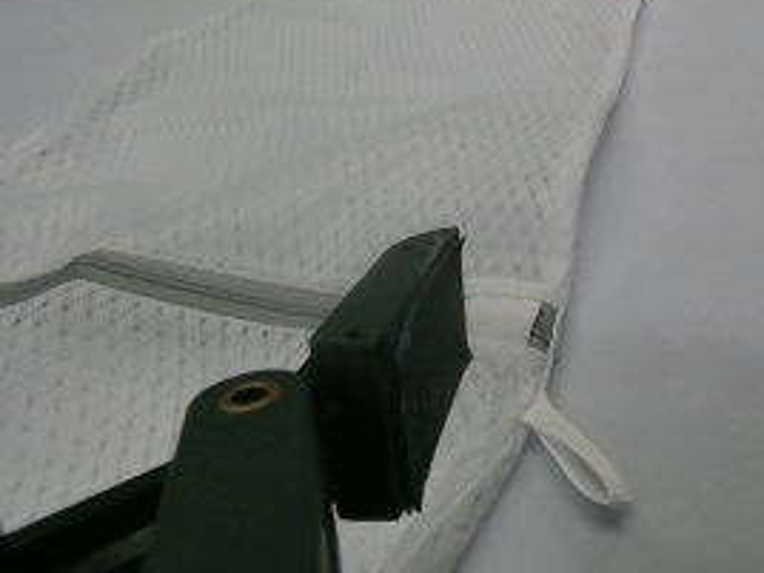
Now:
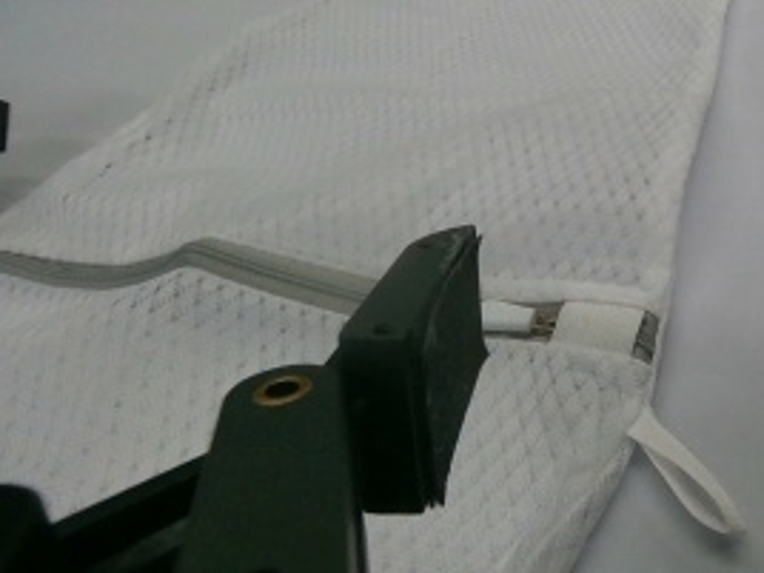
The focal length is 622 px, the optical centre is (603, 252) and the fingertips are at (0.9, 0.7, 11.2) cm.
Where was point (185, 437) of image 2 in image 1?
[74, 452]
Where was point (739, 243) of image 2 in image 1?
[638, 236]
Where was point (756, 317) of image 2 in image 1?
[652, 305]
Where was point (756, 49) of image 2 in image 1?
[663, 53]
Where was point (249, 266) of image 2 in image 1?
[145, 276]
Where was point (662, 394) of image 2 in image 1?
[557, 380]
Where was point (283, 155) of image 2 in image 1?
[187, 166]
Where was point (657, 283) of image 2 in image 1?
[555, 276]
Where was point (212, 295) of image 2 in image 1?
[104, 307]
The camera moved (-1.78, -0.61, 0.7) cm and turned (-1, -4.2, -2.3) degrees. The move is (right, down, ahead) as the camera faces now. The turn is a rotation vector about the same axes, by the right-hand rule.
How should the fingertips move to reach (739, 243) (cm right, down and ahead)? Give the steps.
Same point in image 1: (638, 236)
Lens distortion: small
Corrected for the turn = (638, 236) rotated by (1, 4.2, 2.3) degrees = (685, 227)
Shift in x = 685 − 739 = -54 px
Pixels from centre = 685 − 603 = 82 px
Depth = (focal length × move right − pixels from centre × move ahead) ÷ shift = (622 × (-1.78) − 82 × 0.7) ÷ (-54) = (-1107.16 − 57.4) ÷ (-54) = -1164.56 ÷ (-54) = 21.6 cm
Right of the camera = (x − centre x) × depth ÷ focal length = (739 − 603) × 21.6 ÷ 622 = 4.7 cm
Down from the camera = (y − centre y) × depth ÷ focal length = (243 − 252) × 21.6 ÷ 622 = -0.3 cm
Offset = (right, down, depth) − fingertips = (4.7, -0.3, 21.6) − (0.9, 0.7, 11.2) = (3.8, -1.0, 10.4) cm
Between the fingers? no
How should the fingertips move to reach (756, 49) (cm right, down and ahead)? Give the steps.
Same point in image 1: (663, 53)
Lens distortion: small
Corrected for the turn = (663, 53) rotated by (1, 4.2, 2.3) degrees = (718, 42)
Shift in x = 718 − 756 = -38 px
Pixels from centre = 718 − 603 = 115 px
Depth = (focal length × move right − pixels from centre × move ahead) ÷ shift = (622 × (-1.78) − 115 × 0.7) ÷ (-38) = (-1107.16 − 80.5) ÷ (-38) = -1187.66 ÷ (-38) = 31.3 cm
Right of the camera = (x − centre x) × depth ÷ focal length = (756 − 603) × 31.3 ÷ 622 = 7.7 cm
Down from the camera = (y − centre y) × depth ÷ focal length = (49 − 252) × 31.3 ÷ 622 = -10.2 cm
Offset = (right, down, depth) − fingertips = (7.7, -10.2, 31.3) − (0.9, 0.7, 11.2) = (6.8, -10.9, 20.1) cm
Between the fingers? no
